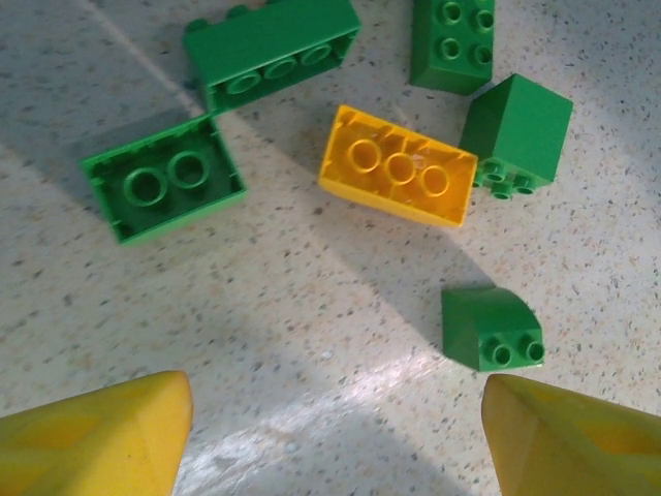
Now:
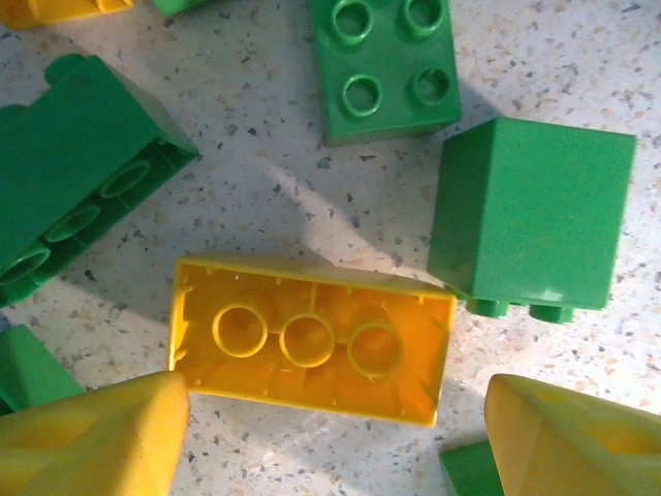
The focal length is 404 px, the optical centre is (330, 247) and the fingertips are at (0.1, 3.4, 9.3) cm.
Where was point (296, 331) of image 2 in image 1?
[392, 162]
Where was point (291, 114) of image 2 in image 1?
[395, 61]
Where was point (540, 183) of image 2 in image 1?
[530, 111]
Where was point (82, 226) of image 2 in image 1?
[278, 75]
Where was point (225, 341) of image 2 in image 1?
[355, 160]
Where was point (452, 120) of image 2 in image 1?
[486, 79]
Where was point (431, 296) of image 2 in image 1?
[466, 154]
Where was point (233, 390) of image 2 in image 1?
[358, 187]
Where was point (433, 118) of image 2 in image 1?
[479, 73]
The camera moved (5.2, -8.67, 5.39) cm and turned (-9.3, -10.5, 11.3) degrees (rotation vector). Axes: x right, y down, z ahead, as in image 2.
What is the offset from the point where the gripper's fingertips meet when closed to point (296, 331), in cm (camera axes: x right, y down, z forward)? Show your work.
Match in image 1: (392, 162)
Lens distortion: small
Corrected for the turn = (392, 162) rotated by (9.3, 10.5, -11.3) degrees = (449, 66)
Disparity in y = 66 − 331 = -265 px
Pixels from centre = 66 − 247 = -181 px
Depth = (focal length × move down − pixels from centre × move ahead) / disparity = (404 × (-8.67) − (-181) × 5.39) / (-265) = (-3502.68 − (-975.59)) / (-265) = -2527.09 / (-265) = 9.5 cm
Right of the camera = (x − centre x) × depth / focal length = (296 − 330) × 9.5 / 404 = -0.8 cm
Down from the camera = (y − centre y) × depth / focal length = (331 − 247) × 9.5 / 404 = 2.0 cm
Offset = (right, down, depth) − fingertips = (-0.8, 2.0, 9.5) − (0.1, 3.4, 9.3) = (-0.9, -1.4, 0.2) cm
Would closing now pinch that exact spot? maybe
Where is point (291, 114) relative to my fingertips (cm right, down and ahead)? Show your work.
Match in image 1: (395, 61)
Lens distortion: small
Corrected for the turn = (395, 61) rotated by (9.3, 10.5, -11.3) degrees = (433, -55)
Disparity in y = -55 − 114 = -169 px
Pixels from centre = -55 − 247 = -302 px
Depth = (focal length × move down − pixels from centre × move ahead) / disparity = (404 × (-8.67) − (-302) × 5.39) / (-169) = (-3502.68 − (-1627.78)) / (-169) = -1874.9 / (-169) = 11.1 cm
Right of the camera = (x − centre x) × depth / focal length = (291 − 330) × 11.1 / 404 = -1.1 cm
Down from the camera = (y − centre y) × depth / focal length = (114 − 247) × 11.1 / 404 = -3.7 cm
Offset = (right, down, depth) − fingertips = (-1.1, -3.7, 11.1) − (0.1, 3.4, 9.3) = (-1.2, -7.1, 1.8) cm
Would closing now pinch that exact spot? no
